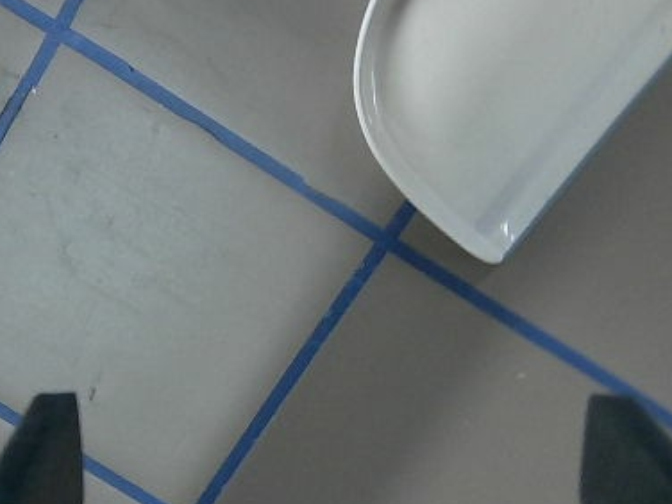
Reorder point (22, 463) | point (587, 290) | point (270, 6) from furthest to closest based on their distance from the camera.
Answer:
point (587, 290), point (270, 6), point (22, 463)

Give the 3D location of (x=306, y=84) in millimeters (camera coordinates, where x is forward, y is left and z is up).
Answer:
(495, 18, 101)

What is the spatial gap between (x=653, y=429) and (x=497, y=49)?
0.39m

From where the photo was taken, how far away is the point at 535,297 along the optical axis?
1.706ft

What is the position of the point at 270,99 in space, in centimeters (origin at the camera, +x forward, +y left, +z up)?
(49.5, 3.9, 9.2)

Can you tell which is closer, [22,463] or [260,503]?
[22,463]

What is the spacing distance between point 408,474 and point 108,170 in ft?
0.88

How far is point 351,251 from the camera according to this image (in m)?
0.51

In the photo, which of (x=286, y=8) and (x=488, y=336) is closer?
(x=286, y=8)

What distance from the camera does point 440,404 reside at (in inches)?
20.81

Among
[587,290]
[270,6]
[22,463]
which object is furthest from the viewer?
[587,290]

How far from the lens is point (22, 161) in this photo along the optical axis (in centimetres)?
49.1

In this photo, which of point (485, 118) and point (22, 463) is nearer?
point (22, 463)

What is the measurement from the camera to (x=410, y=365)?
524 millimetres

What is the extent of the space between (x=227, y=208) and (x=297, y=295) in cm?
6.9

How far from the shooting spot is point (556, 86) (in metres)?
0.50

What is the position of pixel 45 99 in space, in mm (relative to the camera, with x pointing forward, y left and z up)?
(486, 176, 93)

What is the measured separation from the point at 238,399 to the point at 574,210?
0.778 ft

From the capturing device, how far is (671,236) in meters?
0.52

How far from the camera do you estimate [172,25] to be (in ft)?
1.59

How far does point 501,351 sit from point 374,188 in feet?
0.42

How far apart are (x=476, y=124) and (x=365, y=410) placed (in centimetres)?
18.9

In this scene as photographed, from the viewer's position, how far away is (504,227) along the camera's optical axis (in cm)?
51.1
